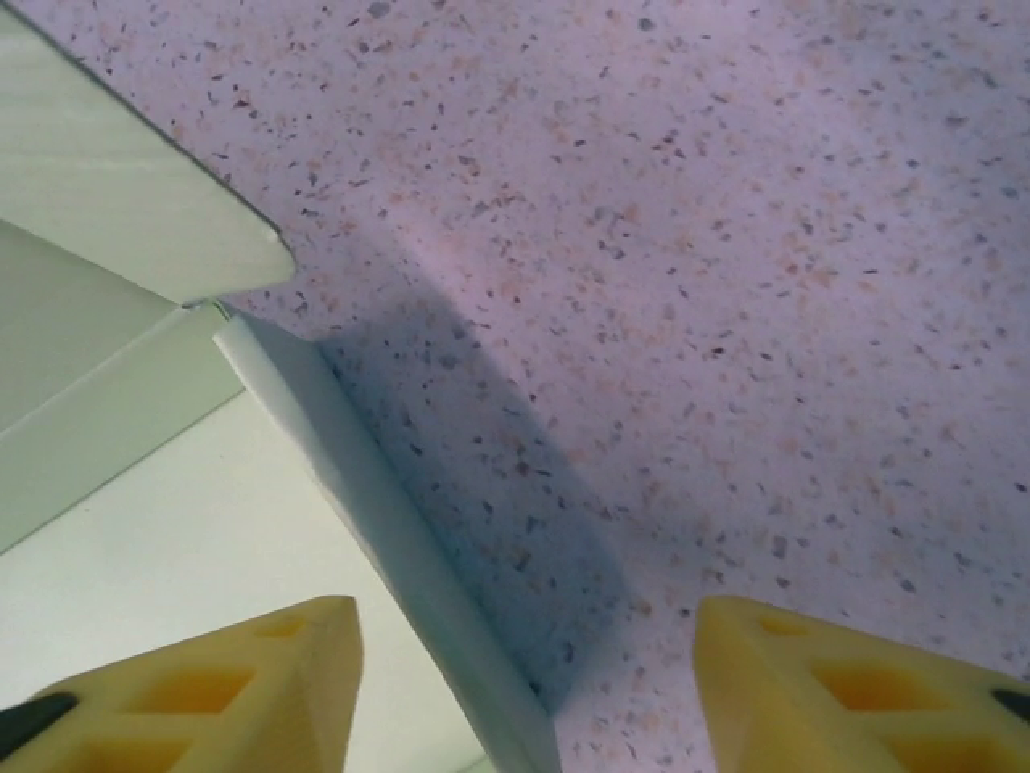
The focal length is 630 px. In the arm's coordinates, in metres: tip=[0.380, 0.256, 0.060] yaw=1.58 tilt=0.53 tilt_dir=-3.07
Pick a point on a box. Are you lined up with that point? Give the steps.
Box: at (198, 483)
Going straight down, the gripper lands at: (533, 563)
Gap right in the picture ~ -0.078 m
Gap up in the picture ~ 0.018 m
Picture right, in the arm's axes = (cos(yaw), sin(yaw)) = (cos(1.58), sin(1.58)) = (-0.009, 1.000)
Picture up, in the arm's axes = (-sin(yaw), cos(yaw)) = (-1.000, -0.009)
Move = gap right * picture right + gap up * picture up = -0.078 * (-0.009, 1.000) + 0.018 * (-1.000, -0.009) = (-0.017, -0.078) m
Goal = tip + move = (0.380, 0.256) + (-0.017, -0.078) = (0.363, 0.178) m
Length of the move = sqrt((-0.017)**2 + (-0.078)**2) = 0.080 m
Lined up (within 0.02 m)? 0.080 >= 0.02, so no
